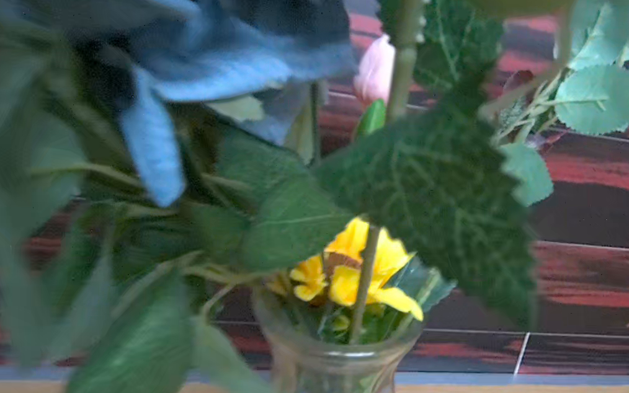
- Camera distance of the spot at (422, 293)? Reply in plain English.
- Measured from the camera, the spot at (422, 293) is 20 cm away.
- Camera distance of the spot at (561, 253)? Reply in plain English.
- Measured from the camera, the spot at (561, 253) is 41 cm away.
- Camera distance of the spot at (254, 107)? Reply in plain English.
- Measured from the camera, the spot at (254, 107) is 12 cm away.
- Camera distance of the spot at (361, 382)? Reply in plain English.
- Measured from the camera, the spot at (361, 382) is 19 cm away.
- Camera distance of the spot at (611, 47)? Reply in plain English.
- Measured from the camera, the spot at (611, 47) is 17 cm away.
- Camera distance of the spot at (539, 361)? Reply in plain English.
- Measured from the camera, the spot at (539, 361) is 45 cm away.
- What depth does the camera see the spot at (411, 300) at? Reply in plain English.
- From the lens, the spot at (411, 300) is about 19 cm away.
